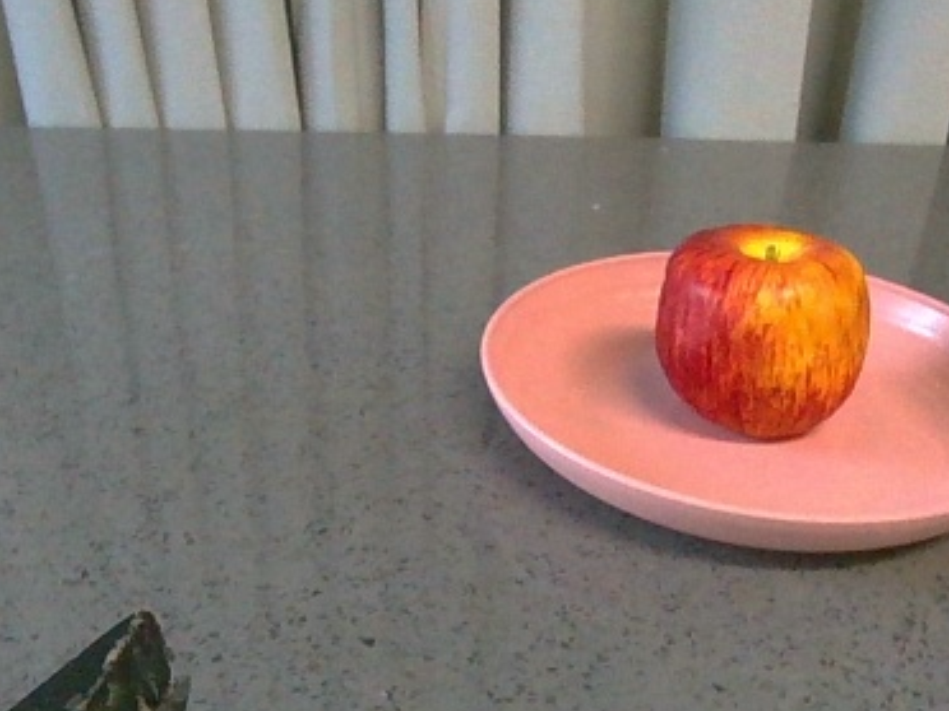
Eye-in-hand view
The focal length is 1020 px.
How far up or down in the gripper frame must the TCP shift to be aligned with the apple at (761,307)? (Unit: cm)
down: 6.0

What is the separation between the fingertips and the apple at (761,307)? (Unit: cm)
23.3

